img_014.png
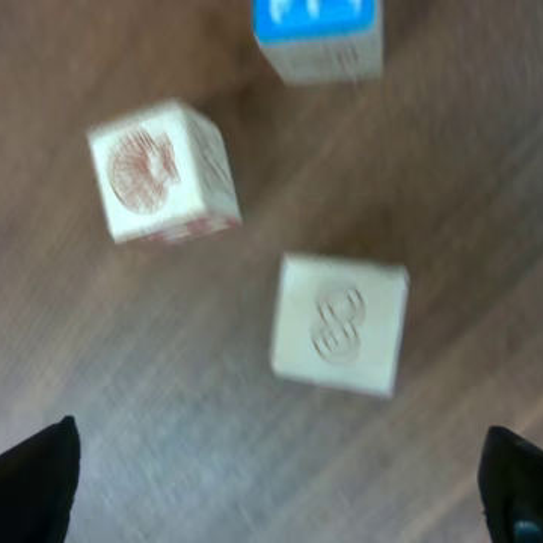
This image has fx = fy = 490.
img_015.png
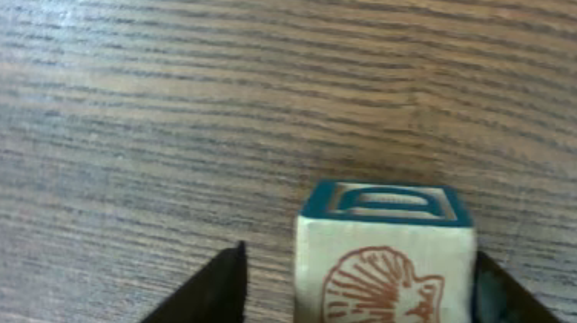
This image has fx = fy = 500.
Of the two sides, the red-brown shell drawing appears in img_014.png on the left.
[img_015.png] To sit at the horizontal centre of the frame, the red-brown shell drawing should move left.
